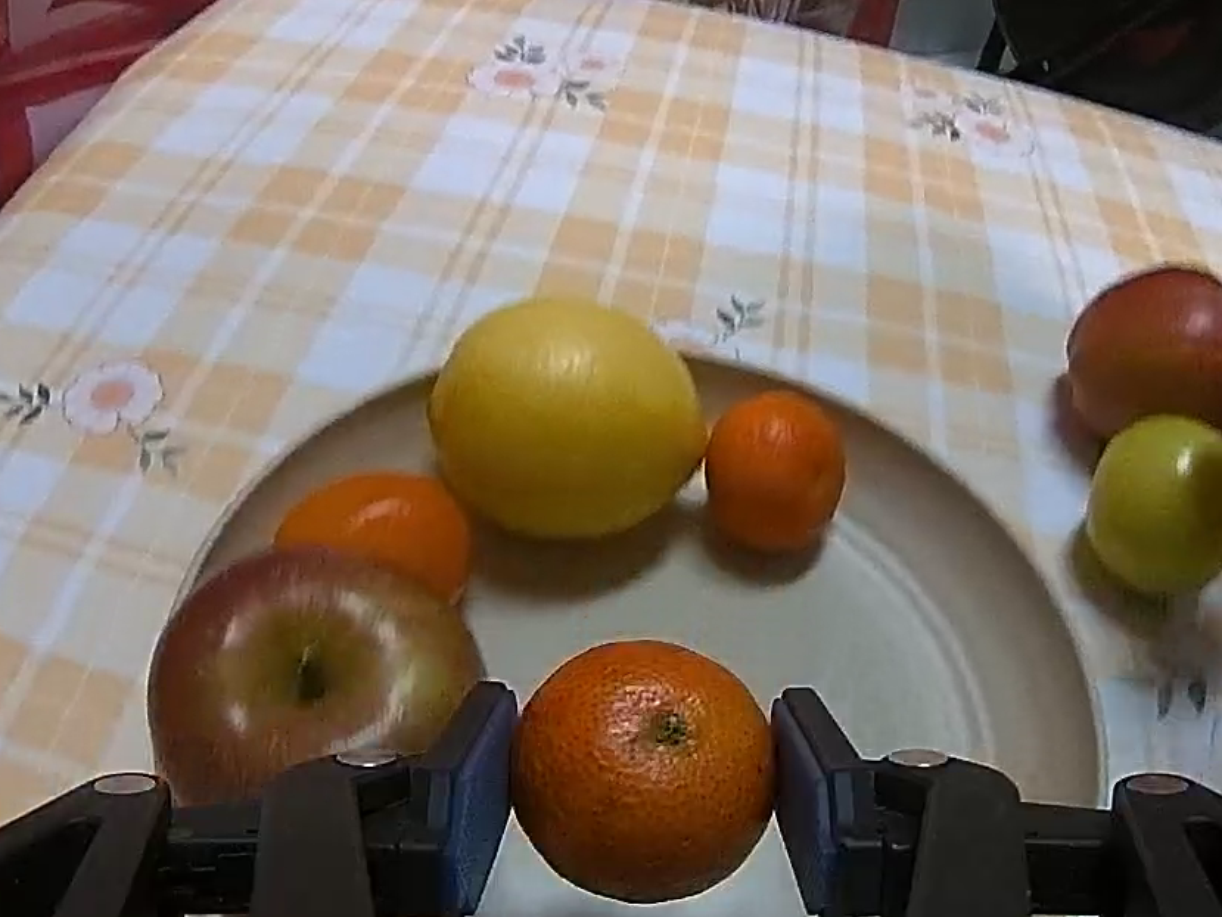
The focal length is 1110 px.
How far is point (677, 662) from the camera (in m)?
0.144
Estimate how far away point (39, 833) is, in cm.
8.2
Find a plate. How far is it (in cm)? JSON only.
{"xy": [969, 616], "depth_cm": 25.3}
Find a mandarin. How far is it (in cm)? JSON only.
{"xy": [643, 768], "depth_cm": 13.2}
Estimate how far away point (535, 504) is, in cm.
23.9
